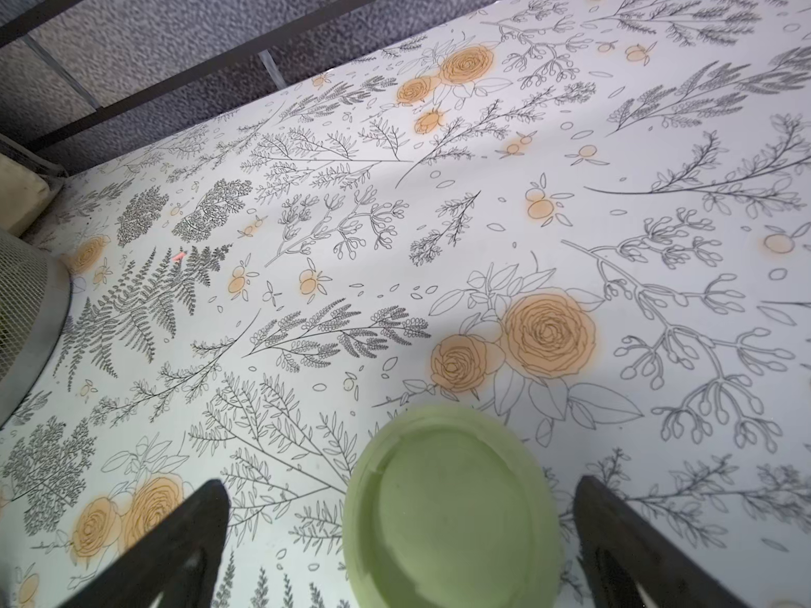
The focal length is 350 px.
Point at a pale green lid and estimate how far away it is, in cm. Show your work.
Position in the image: (451, 515)
Edge pixels: (345, 506), (554, 506)
Size in pixels = 554 - 345 = 209 px
Real size ≈ 7.9 cm
Depth = focal length × real size / size in pixels = 350 × 7.9 / 209 = 13.2 cm
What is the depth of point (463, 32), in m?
0.280
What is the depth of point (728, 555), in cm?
11.0
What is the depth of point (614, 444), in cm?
13.2
